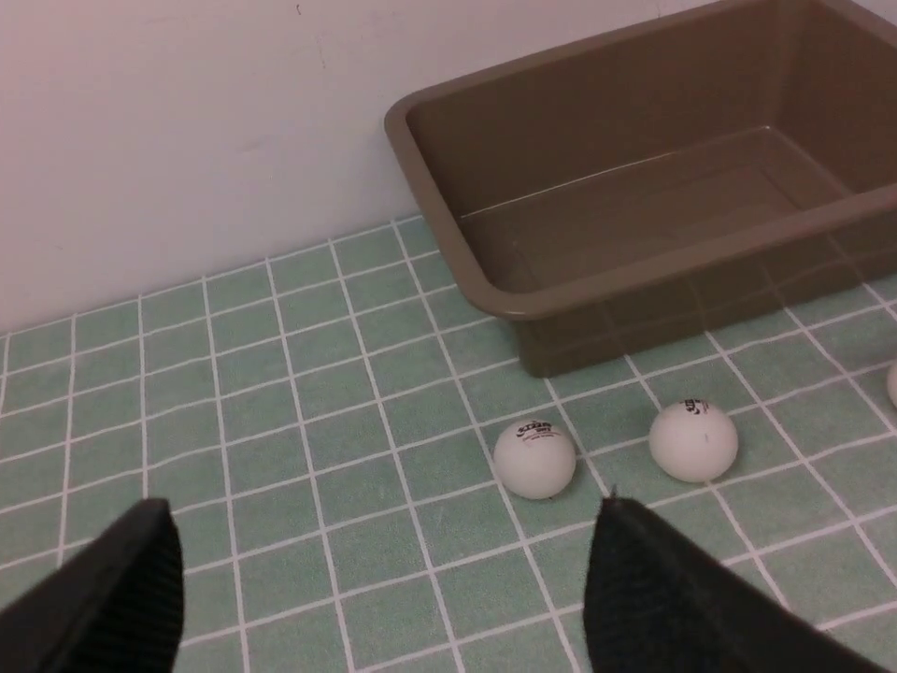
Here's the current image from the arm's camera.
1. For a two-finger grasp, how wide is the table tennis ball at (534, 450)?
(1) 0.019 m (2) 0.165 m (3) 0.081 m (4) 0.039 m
4
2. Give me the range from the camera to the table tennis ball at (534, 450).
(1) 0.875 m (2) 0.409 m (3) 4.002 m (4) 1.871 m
2
